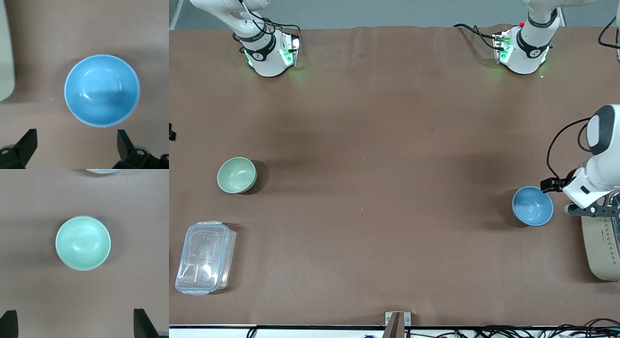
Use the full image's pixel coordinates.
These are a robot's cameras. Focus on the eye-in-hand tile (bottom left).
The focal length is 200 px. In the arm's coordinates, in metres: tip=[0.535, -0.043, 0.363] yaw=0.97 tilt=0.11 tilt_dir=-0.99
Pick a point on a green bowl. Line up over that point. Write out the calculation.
Green bowl: at (83, 243)
Spot straight below the gripper: (88, 234)
Offset right in the image: about -0.014 m
Offset up in the image: about -0.023 m
Image right, in the arm's axes = (cos(yaw), sin(yaw)) = (cos(0.97), sin(0.97)) = (0.565, 0.825)
Image up, in the arm's axes = (-sin(yaw), cos(yaw)) = (-0.825, 0.565)
Move = offset right * image right + offset up * image up = -0.014 * (0.565, 0.825) + (-0.023) * (-0.825, 0.565) = (0.011, -0.025) m
Goal = tip + move = (0.535, -0.043) + (0.011, -0.025) = (0.546, -0.068) m
Length of the move = sqrt(0.011^2 + (-0.025)^2) = 0.027 m
Lined up to begin with (within 0.02 m)? 0.027 >= 0.02, so no
